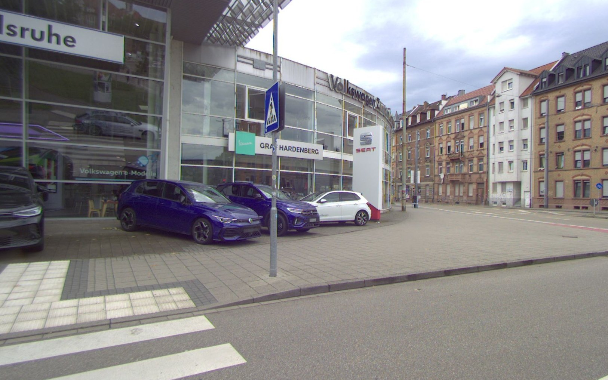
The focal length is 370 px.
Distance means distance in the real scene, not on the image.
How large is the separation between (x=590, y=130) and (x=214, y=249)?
4730 cm

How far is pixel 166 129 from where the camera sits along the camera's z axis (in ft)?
46.8

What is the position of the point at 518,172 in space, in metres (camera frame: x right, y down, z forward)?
(29.08, -2.28, 49.18)

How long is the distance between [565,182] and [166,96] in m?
46.3

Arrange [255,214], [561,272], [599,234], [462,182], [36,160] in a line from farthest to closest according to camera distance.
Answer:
1. [462,182]
2. [36,160]
3. [599,234]
4. [255,214]
5. [561,272]

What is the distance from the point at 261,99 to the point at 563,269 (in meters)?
6.86

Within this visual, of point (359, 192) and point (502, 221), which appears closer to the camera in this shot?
point (359, 192)

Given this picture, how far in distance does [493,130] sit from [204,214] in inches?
2106

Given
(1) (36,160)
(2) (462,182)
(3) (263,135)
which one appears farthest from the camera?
(2) (462,182)

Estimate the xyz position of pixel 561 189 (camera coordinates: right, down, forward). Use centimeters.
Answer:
(3087, -5, 4335)

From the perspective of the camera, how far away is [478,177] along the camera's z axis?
184 ft

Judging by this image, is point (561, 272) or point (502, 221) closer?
point (561, 272)

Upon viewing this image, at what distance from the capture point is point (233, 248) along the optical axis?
856 cm

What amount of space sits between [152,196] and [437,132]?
6350cm

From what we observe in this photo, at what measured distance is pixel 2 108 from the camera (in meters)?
26.8

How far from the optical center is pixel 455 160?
6169 centimetres

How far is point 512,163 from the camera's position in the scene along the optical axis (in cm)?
4929

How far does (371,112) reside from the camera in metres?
23.5

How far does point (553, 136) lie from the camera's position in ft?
146

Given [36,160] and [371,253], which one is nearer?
[371,253]

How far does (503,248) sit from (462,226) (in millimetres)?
6173

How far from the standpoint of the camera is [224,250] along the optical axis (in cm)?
827

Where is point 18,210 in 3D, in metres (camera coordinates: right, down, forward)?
(-5.31, 0.37, 7.00)
